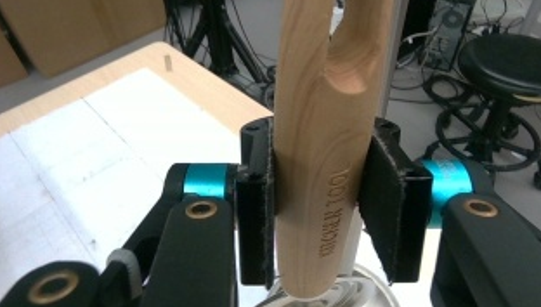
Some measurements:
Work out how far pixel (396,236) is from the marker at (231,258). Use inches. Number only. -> No marker in this image
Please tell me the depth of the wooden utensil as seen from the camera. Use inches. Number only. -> 3.0
